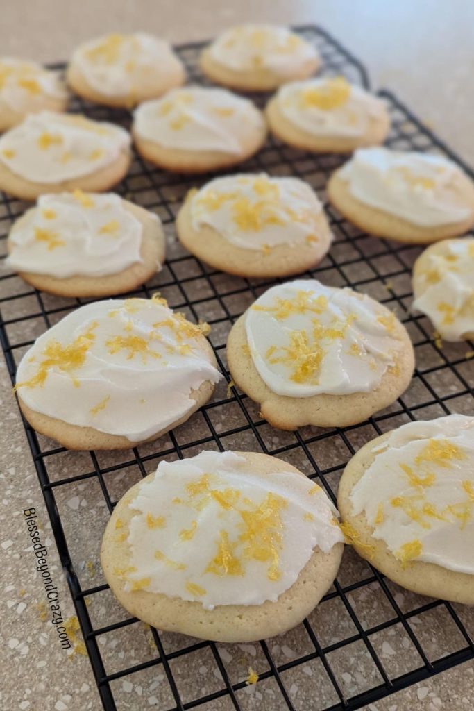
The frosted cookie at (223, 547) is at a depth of 25.5 centimetres.
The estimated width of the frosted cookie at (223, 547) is 6.6 centimetres.
